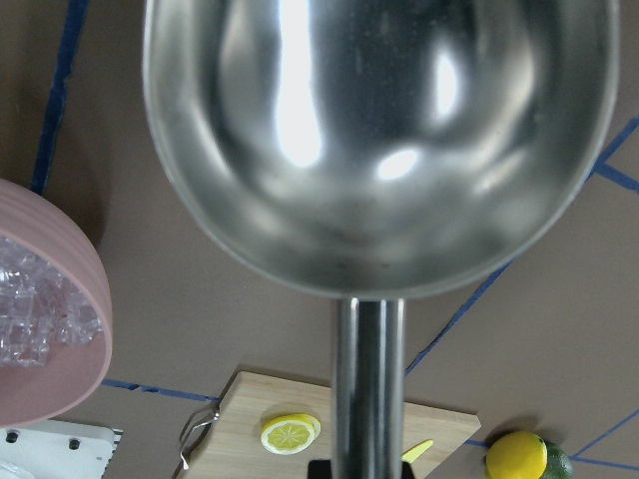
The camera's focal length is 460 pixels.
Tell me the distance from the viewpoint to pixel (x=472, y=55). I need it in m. 0.13
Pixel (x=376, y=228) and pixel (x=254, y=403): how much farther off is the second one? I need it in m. 0.37
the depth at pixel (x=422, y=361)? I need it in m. 0.52
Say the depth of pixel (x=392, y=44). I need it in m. 0.13
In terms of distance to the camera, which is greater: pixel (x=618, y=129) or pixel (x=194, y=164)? pixel (x=618, y=129)
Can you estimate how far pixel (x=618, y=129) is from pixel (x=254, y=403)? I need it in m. 0.43
